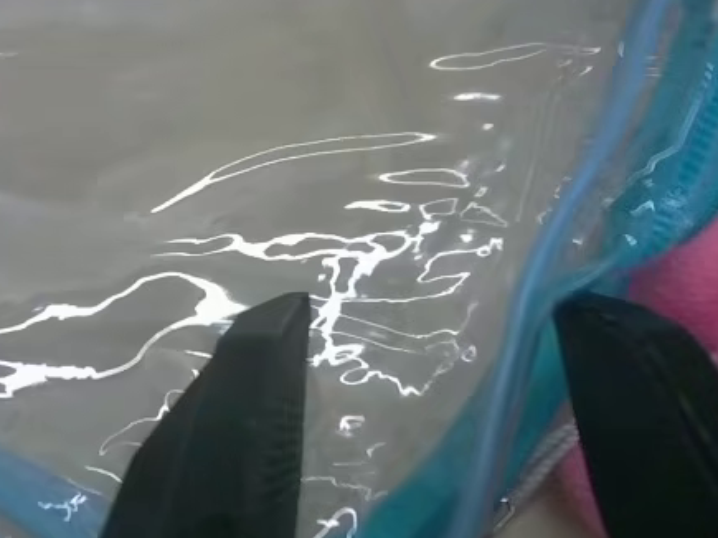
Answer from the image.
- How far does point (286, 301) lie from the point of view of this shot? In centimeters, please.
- Depth: 9 centimeters.
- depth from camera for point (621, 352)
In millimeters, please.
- Maybe 74 millimeters.
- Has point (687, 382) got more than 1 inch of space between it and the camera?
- Yes.
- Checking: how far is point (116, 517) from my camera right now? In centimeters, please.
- Roughly 6 centimeters from the viewpoint.
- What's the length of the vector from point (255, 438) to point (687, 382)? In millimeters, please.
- 45 millimeters or so.
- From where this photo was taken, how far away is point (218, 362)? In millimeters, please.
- About 74 millimeters from the camera.
